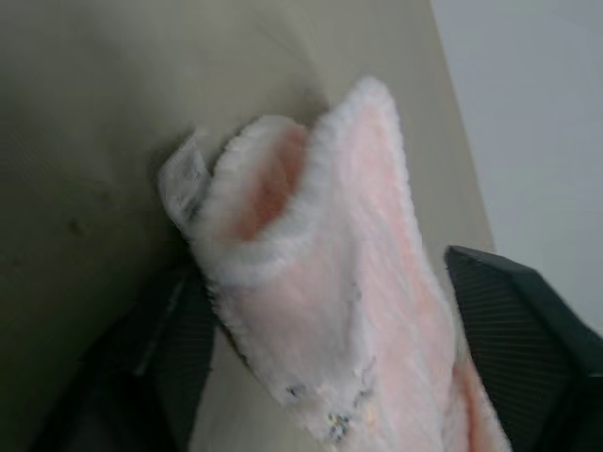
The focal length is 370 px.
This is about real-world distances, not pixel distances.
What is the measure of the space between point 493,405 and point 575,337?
27 millimetres

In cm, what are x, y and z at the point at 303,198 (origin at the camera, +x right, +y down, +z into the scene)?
(0.0, -0.7, 9.4)

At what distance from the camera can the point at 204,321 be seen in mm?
78

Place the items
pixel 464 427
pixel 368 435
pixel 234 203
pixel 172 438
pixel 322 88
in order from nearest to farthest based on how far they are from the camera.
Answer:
1. pixel 172 438
2. pixel 234 203
3. pixel 368 435
4. pixel 322 88
5. pixel 464 427

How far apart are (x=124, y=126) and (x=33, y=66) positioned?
0.018 metres

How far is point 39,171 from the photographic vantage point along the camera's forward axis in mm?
64

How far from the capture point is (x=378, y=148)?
0.158 meters

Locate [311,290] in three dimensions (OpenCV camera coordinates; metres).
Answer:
(0.002, 0.016, 0.092)

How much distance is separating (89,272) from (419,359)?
0.152 m

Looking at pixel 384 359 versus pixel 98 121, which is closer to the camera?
pixel 98 121

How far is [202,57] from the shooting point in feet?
0.331

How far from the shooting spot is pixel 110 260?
73 mm

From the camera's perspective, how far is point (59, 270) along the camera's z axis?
6.6cm

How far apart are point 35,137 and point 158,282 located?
34 millimetres

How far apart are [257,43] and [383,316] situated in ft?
0.375

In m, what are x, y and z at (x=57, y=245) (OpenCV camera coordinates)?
(-0.044, 0.003, 0.066)

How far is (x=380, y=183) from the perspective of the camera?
0.542ft

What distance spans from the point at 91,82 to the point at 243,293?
0.053 metres

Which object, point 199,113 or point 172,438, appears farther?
point 199,113

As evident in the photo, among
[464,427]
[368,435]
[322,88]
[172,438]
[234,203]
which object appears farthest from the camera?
[464,427]

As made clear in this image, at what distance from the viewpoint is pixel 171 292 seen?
0.231 feet

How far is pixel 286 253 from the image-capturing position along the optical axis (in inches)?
3.29

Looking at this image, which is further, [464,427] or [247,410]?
[464,427]
